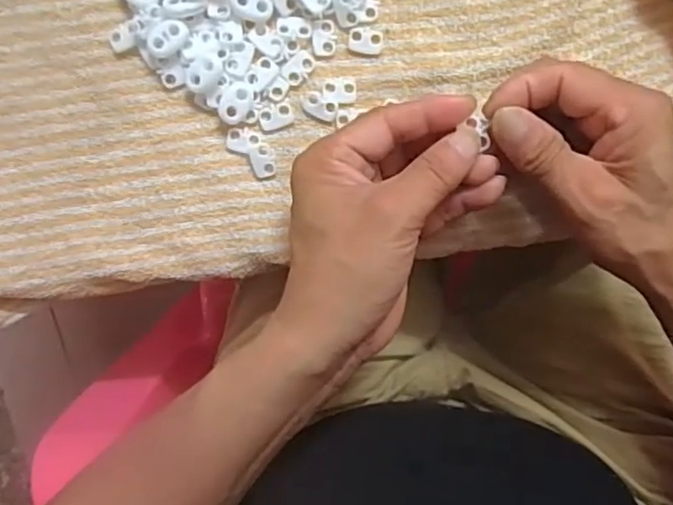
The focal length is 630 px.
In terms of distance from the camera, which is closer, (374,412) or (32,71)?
(32,71)

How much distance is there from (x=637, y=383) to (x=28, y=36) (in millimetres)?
415

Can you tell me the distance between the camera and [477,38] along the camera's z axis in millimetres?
340

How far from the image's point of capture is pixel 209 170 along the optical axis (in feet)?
1.133

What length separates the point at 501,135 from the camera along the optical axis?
0.964 ft

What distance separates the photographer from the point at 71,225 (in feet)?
1.146

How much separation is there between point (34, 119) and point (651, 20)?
0.338 meters

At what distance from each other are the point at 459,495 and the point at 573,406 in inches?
3.86

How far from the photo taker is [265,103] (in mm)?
340

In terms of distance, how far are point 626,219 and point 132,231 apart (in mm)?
253

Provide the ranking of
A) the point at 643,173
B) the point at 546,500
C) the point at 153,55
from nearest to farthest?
the point at 643,173, the point at 153,55, the point at 546,500

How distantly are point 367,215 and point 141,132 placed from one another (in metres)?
0.145

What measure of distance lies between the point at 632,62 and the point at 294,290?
0.754ft

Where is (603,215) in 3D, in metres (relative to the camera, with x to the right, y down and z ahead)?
(0.120, -0.016, 0.276)

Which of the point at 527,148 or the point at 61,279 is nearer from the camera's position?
the point at 527,148

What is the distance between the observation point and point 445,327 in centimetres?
47.6

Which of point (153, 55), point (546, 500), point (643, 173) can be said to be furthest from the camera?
point (546, 500)

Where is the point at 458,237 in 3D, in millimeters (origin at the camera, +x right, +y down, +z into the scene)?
(70, -8, 353)

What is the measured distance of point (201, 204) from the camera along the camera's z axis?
34.8cm

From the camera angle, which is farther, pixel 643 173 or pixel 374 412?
pixel 374 412

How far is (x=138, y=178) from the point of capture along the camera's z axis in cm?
34.6

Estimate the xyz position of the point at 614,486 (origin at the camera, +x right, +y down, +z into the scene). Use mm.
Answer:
(183, 154, 398)

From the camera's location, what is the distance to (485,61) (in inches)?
13.39
